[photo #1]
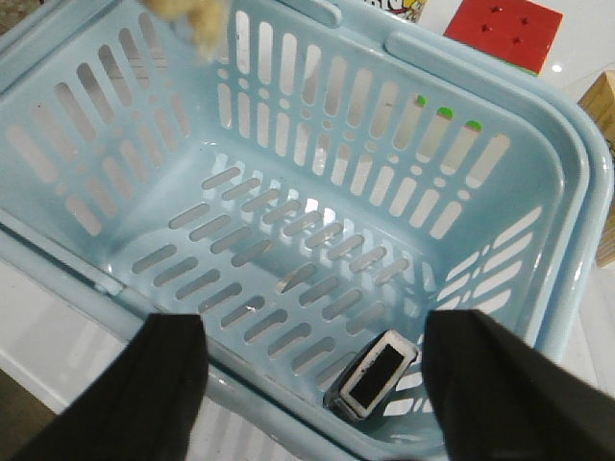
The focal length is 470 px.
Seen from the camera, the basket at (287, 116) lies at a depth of 38.0 centimetres.
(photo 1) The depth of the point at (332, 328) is 38.0 centimetres.
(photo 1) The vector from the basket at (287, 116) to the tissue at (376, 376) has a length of 20.7 centimetres.
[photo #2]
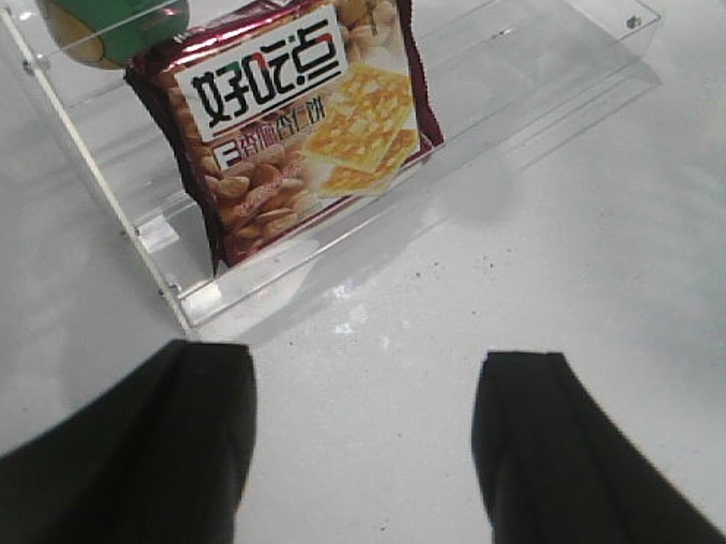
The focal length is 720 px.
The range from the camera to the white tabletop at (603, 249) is 39.6 centimetres.
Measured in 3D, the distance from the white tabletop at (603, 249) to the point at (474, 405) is 30.7 centimetres.
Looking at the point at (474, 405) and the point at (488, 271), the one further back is the point at (488, 271).
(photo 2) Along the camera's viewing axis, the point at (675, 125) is 44.3 centimetres out.
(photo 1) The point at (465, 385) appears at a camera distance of 8.5 centimetres.
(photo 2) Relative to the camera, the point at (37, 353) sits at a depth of 37.0 centimetres.
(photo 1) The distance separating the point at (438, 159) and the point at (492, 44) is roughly 15.8 centimetres.
